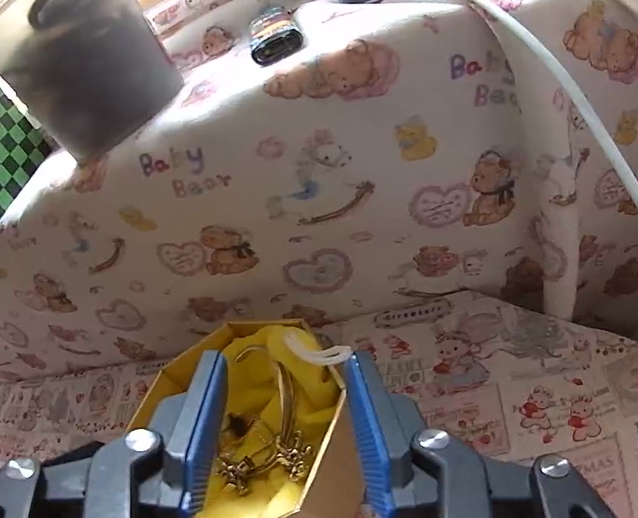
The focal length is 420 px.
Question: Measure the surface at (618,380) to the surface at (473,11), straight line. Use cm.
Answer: 17.6 centimeters

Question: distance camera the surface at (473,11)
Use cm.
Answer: 12.1 centimeters

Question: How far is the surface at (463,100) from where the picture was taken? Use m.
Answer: 0.145 meters

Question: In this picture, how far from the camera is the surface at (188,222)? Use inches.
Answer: 7.4 inches

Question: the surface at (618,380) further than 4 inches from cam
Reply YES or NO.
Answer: YES

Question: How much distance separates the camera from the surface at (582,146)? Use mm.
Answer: 151 millimeters

